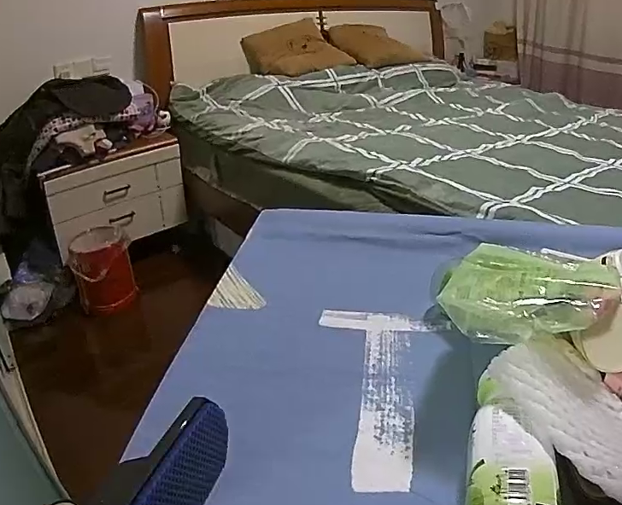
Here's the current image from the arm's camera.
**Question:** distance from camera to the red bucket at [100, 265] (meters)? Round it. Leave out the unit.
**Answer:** 1.81

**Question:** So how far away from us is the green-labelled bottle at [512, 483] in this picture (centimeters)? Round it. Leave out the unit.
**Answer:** 24

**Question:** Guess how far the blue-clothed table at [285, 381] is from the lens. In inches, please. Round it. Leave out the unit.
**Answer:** 16

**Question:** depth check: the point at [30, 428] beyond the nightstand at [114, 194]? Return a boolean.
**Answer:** false

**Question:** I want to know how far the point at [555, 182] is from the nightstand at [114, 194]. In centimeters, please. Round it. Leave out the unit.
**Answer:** 159

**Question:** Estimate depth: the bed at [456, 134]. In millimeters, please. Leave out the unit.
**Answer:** 1748

